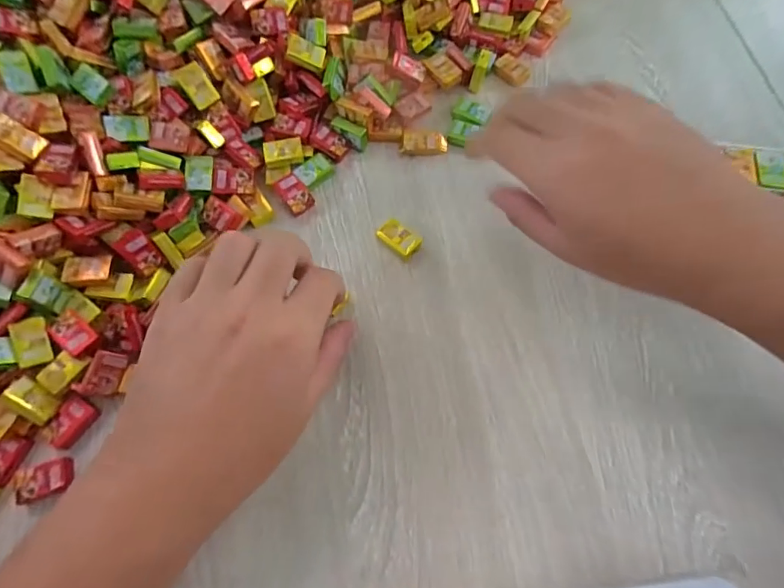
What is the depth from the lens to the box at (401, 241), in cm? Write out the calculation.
Edge pixels: (383, 224), (416, 252)
True size parallel to the image plane ≈ 2.8 cm
Size in the image = √((416 − 383)² + (252 − 224)²) = 43 px
Focal length ≈ 470 px
Depth = focal length × true size / size in the image = 470 × 2.8 / 43 = 30.6 cm
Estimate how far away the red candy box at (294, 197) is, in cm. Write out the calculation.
Edge pixels: (282, 177), (306, 211)
True size parallel to the image plane ≈ 2.8 cm
Size in the image = √((306 − 282)² + (211 − 177)²) = 42 px
Depth = focal length × true size / size in the image = 470 × 2.8 / 42 = 31.3 cm
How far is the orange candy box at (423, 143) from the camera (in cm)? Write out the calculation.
Edge pixels: (400, 144), (448, 144)
True size parallel to the image plane ≈ 3.4 cm
Size in the image = 448 − 400 = 48 px
Depth = focal length × true size / size in the image = 470 × 3.4 / 48 = 33.3 cm
